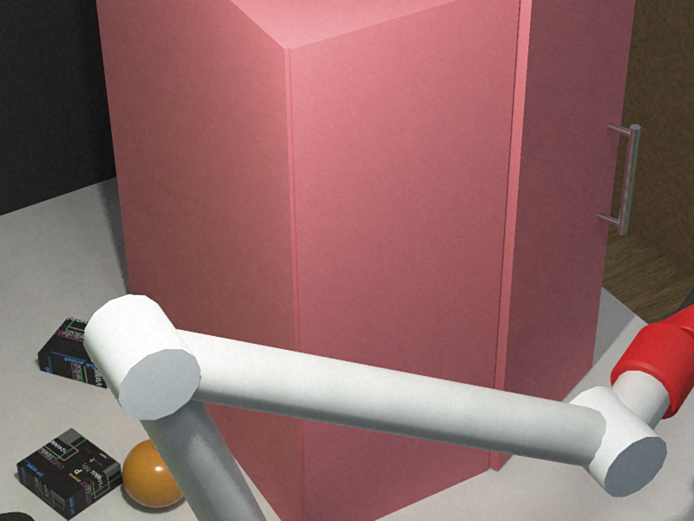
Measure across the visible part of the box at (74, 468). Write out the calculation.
Real size: about 8.3 cm
Opposite edges: (37, 495), (102, 450)
Size in pixels = sqrt((102 - 37)^2 + (495 - 450)^2) = 79 px
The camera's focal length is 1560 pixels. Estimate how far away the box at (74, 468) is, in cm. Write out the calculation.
Distance = focal length * real size / size in pixels = 1560 * 8.3 / 79 = 163.9 cm
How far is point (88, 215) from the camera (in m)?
2.119
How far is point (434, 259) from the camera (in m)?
1.499
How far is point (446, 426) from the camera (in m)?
1.328
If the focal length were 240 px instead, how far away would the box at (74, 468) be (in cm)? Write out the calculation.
Distance = focal length * real size / size in pixels = 240 * 8.3 / 79 = 25.2 cm
